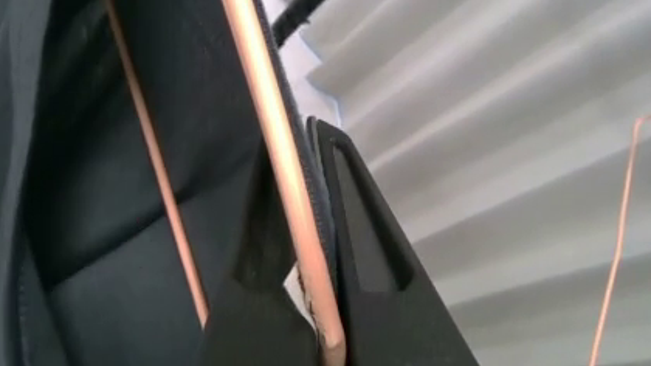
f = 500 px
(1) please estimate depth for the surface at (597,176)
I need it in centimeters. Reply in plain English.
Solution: The distance from the camera to the surface at (597,176) is 115.2 cm.
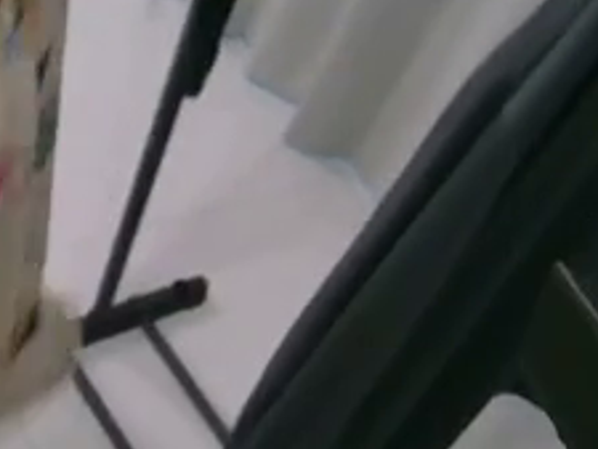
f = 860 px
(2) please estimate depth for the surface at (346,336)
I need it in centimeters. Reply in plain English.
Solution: The distance from the camera to the surface at (346,336) is 58.1 cm.
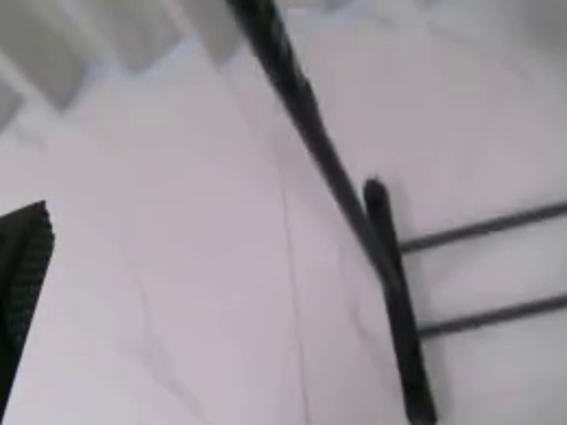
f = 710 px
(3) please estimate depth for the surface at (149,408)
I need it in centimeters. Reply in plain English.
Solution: The distance from the camera to the surface at (149,408) is 113.7 cm.
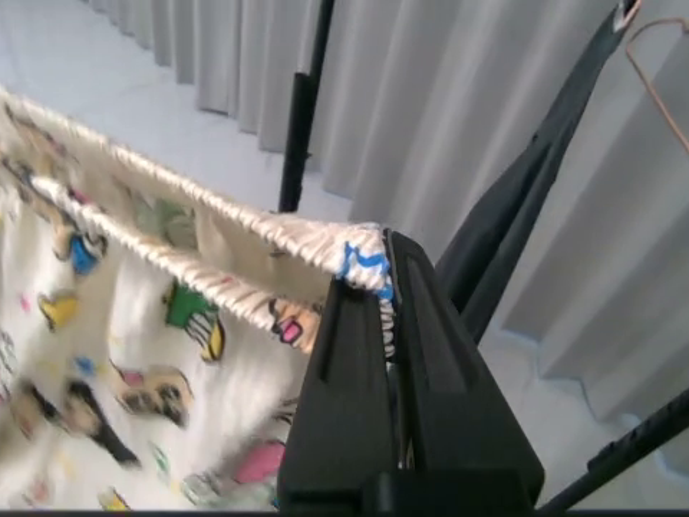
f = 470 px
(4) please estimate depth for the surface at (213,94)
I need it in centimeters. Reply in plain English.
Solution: The distance from the camera to the surface at (213,94) is 204.3 cm.
